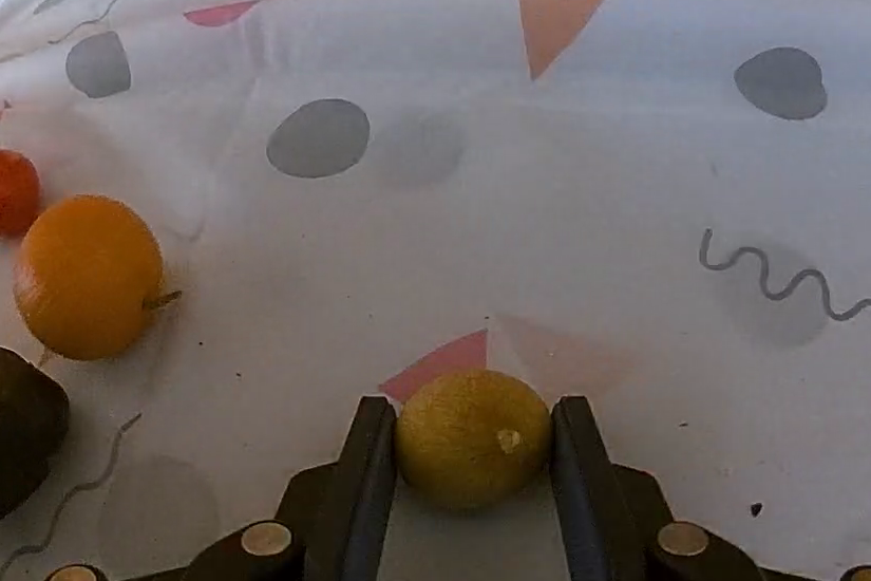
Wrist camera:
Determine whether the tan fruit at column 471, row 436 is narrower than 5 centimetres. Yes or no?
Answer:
yes
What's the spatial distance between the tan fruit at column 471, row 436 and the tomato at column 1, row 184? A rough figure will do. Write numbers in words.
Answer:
sixteen centimetres
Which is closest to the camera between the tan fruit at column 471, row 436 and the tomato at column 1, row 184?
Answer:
the tan fruit
